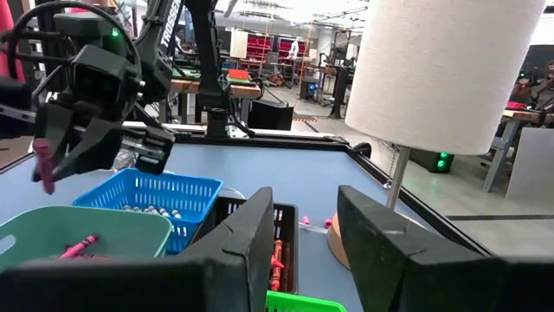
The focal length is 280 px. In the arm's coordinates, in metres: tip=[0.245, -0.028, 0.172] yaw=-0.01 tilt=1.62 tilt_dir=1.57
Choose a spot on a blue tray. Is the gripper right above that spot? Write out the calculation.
Blue tray: at (183, 193)
Where the gripper would land: below the picture
Error right in the picture ≈ -0.136 m
Error up in the picture ≈ 0.291 m
Picture right, in the arm's axes = (cos(yaw), sin(yaw)) = (cos(-0.01), sin(-0.01)) = (1.000, -0.010)
Picture up, in the arm's axes = (-sin(yaw), cos(yaw)) = (0.010, 1.000)
Move = error right * picture right + error up * picture up = -0.136 * (1.000, -0.010) + 0.291 * (0.010, 1.000) = (-0.133, 0.292) m
New position = tip + move = (0.245, -0.028) + (-0.133, 0.292) = (0.112, 0.264) m
Distance to move = sqrt((-0.133)^2 + 0.292^2) = 0.321 m
Lined up (within 0.02 m)? 0.321 >= 0.02, so no
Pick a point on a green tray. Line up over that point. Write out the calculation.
Green tray: at (48, 228)
Where the gripper would land: below the picture
Error right in the picture ≈ -0.245 m
Error up in the picture ≈ 0.168 m
Picture right, in the arm's axes = (cos(yaw), sin(yaw)) = (cos(-0.01), sin(-0.01)) = (1.000, -0.010)
Picture up, in the arm's axes = (-sin(yaw), cos(yaw)) = (0.010, 1.000)
Move = error right * picture right + error up * picture up = -0.245 * (1.000, -0.010) + 0.168 * (0.010, 1.000) = (-0.243, 0.170) m
New position = tip + move = (0.245, -0.028) + (-0.243, 0.170) = (0.002, 0.142) m
Distance to move = sqrt((-0.243)^2 + 0.170^2) = 0.297 m
Lined up before the move (within 0.02 m)? 0.297 >= 0.02, so no
